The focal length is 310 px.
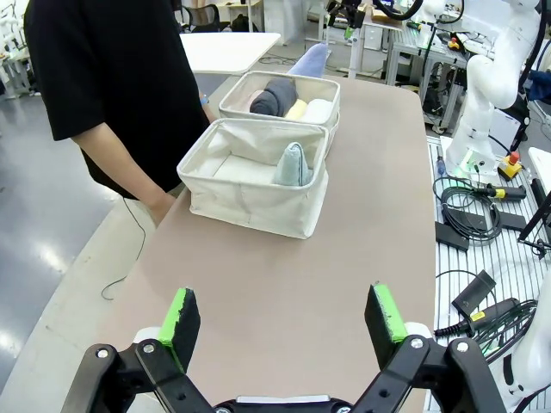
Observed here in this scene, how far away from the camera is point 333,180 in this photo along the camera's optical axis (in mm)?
742

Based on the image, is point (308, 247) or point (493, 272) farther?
point (493, 272)

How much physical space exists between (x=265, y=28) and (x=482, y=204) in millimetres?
3864

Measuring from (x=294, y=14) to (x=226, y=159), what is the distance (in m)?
3.92

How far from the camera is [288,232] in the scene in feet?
2.07

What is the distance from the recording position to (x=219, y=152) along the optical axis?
76.6cm

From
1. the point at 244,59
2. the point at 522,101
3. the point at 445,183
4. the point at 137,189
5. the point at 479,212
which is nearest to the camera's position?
the point at 137,189

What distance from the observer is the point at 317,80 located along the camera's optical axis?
816mm

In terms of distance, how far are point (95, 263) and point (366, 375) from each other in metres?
1.70

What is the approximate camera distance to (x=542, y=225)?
785 millimetres

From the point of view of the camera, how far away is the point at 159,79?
2.211 feet

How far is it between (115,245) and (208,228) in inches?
53.32

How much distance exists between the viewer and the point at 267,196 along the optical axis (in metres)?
0.57

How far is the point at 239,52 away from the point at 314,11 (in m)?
3.82

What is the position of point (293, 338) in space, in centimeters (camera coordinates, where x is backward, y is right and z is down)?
(-49.4, 3.1, 21.6)

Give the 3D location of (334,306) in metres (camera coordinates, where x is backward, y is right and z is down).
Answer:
(-0.531, 0.107, 0.172)

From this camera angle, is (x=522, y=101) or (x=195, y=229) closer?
(x=195, y=229)

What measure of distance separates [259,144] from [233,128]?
0.245 feet

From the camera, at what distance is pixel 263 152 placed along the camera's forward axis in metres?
0.75

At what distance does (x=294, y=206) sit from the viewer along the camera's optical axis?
1.884ft

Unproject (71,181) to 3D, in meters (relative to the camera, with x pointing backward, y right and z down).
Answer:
(-2.138, -1.628, -0.227)

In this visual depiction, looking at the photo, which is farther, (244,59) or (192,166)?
(244,59)

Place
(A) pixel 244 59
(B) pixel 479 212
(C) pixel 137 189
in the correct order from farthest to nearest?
(A) pixel 244 59 → (B) pixel 479 212 → (C) pixel 137 189
